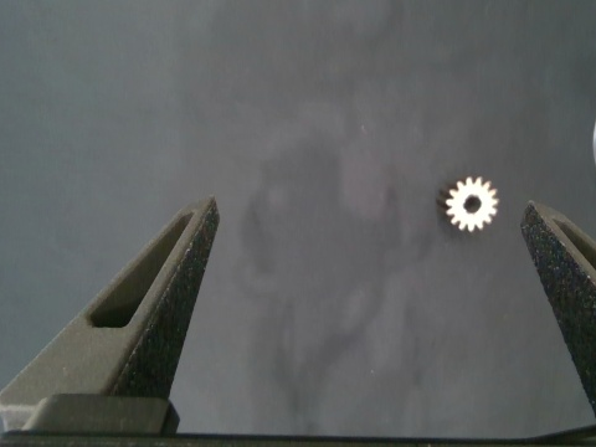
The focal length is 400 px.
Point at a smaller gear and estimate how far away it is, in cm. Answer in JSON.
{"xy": [469, 200], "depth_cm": 32.3}
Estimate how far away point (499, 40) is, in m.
0.318
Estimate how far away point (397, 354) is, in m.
0.363
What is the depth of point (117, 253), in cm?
32.6
